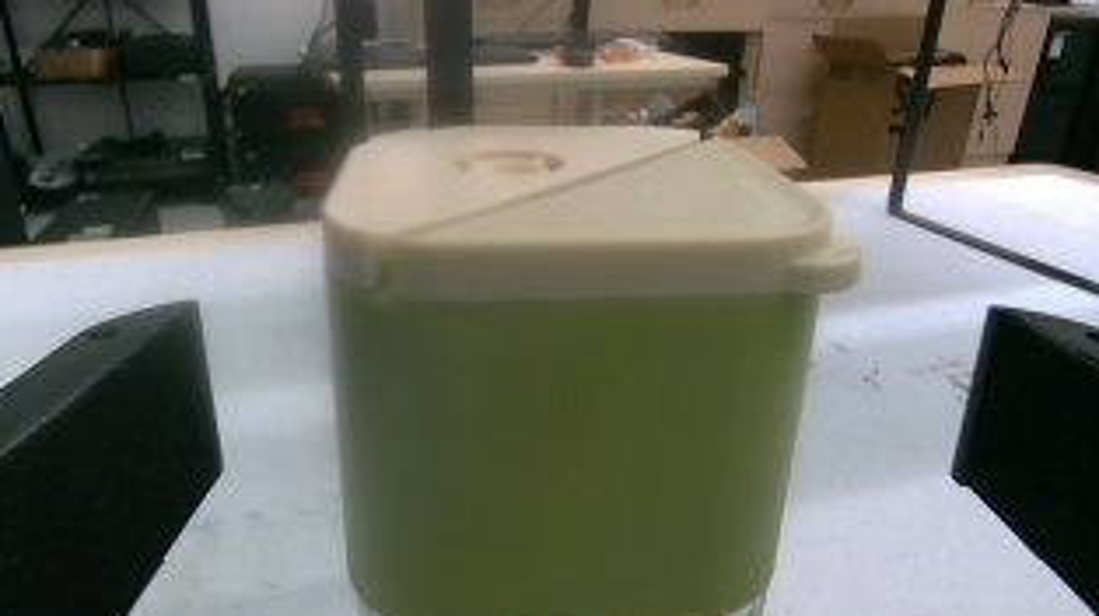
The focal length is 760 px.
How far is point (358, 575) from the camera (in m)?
0.099
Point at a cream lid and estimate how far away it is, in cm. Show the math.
Position in the image: (565, 225)
Edge pixels: (327, 213), (824, 213)
Apparent size = 824 − 327 = 497 px
Actual size ≈ 5.6 cm
Distance = focal length × actual size ÷ apparent size = 760 × 5.6 ÷ 497 = 8.6 cm
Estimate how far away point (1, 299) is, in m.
0.370
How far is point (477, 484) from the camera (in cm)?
8.7
